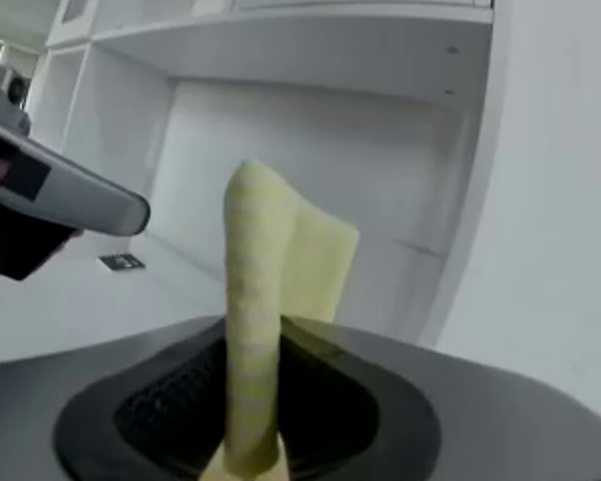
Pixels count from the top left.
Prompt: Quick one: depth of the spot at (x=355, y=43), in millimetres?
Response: 294

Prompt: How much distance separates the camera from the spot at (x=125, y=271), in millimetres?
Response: 663

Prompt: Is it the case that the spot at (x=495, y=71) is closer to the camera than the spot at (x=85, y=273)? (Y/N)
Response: Y.

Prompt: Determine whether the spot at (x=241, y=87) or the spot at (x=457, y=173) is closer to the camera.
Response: spot at (x=457, y=173)

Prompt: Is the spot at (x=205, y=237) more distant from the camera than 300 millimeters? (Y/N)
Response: Y.

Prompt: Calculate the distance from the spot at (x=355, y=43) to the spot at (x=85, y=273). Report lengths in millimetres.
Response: 690

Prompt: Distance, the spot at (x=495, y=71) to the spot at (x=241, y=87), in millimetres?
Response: 533

